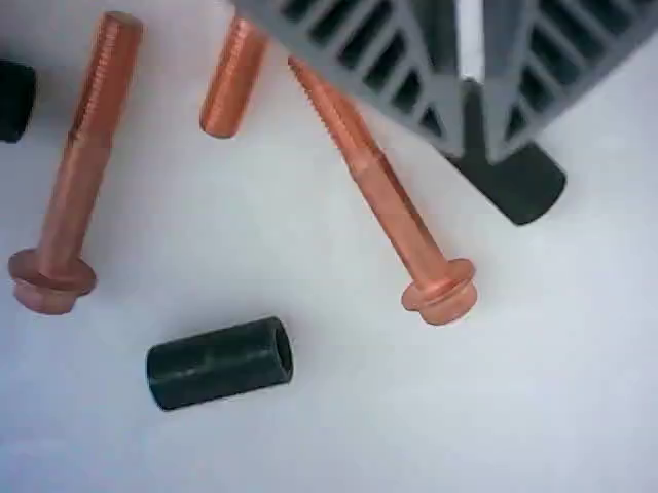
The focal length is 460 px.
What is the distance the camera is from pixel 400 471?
7.88 inches

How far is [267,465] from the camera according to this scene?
0.202 meters

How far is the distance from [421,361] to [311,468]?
6.8 centimetres

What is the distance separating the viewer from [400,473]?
7.85 inches

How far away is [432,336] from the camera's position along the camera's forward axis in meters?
0.218

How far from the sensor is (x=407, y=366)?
216 mm

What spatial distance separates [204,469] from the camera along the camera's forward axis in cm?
20.2

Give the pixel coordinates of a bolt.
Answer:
[385,206]

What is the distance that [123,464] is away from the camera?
0.671 ft

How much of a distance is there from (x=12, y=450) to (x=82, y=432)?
3.3 cm

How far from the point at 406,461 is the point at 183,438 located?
99 mm

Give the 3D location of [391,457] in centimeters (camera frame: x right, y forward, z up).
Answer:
(2.7, 20.3, -9.2)

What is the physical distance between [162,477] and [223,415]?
0.113ft

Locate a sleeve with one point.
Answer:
(219, 363)

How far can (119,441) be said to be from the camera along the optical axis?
0.684 ft

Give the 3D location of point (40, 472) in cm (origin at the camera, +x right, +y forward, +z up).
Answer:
(-12.7, 20.5, -10.0)
